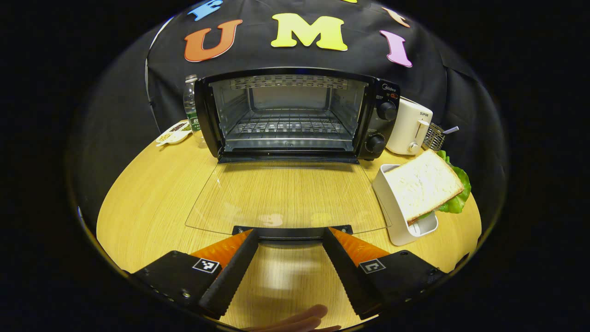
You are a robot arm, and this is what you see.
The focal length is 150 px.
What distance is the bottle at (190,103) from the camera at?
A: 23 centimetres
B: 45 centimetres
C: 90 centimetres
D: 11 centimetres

A

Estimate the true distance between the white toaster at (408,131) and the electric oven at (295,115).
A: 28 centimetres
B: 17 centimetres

A

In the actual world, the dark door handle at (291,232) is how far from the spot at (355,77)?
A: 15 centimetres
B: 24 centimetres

B

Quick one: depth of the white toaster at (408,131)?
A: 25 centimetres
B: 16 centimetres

A

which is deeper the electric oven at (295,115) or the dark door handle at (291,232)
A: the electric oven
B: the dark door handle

A

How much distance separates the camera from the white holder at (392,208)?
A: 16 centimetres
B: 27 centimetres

A

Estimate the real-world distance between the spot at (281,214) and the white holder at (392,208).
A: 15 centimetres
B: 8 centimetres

A

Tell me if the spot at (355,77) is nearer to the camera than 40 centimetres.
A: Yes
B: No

A

